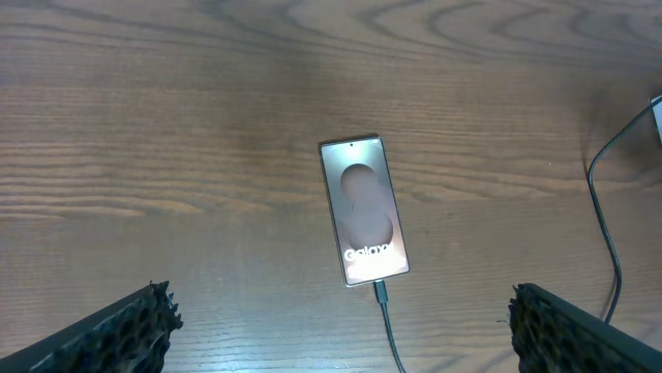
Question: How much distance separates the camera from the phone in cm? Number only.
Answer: 39.1

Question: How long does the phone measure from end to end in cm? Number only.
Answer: 16.3

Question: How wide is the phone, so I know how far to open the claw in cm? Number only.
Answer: 7.5

